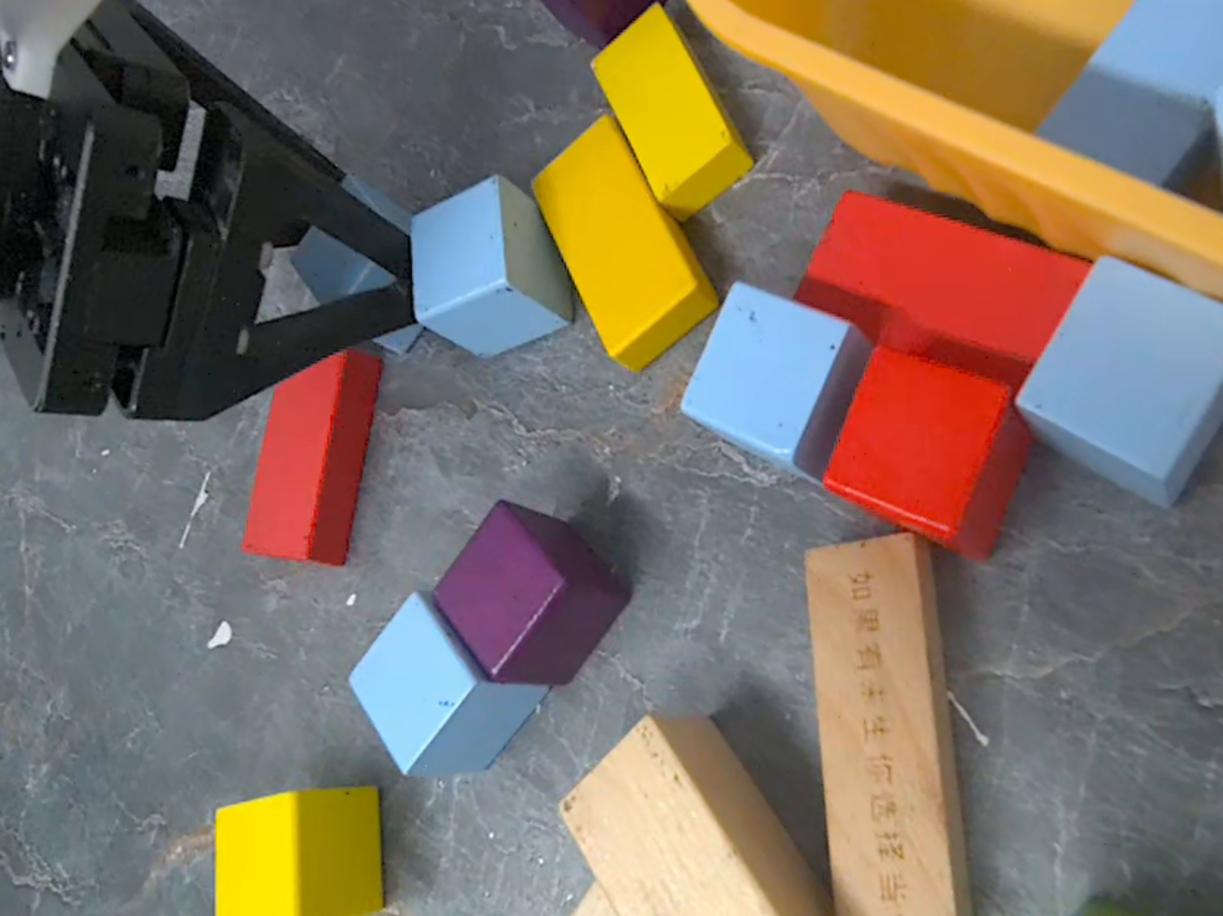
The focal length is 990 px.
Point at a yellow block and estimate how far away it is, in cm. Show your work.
Position in the image: (628, 255)
Endpoints: (569, 272), (669, 218)
Size in pixels = √((669 - 569)² + (272 - 218)²) = 114 px
Real size ≈ 2.9 cm
Distance = focal length · real size / size in pixels = 990 · 2.9 / 114 = 25.2 cm
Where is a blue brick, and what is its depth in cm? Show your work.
Position in the image: (1137, 383)
Endpoints: (1057, 331), (1221, 422)
Size in pixels = √((1221 - 1057)² + (422 - 331)²) = 188 px
Real size ≈ 3.1 cm
Distance = focal length · real size / size in pixels = 990 · 3.1 / 188 = 16.3 cm
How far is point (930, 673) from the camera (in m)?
0.20
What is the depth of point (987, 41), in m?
0.23
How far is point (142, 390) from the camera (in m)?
0.22
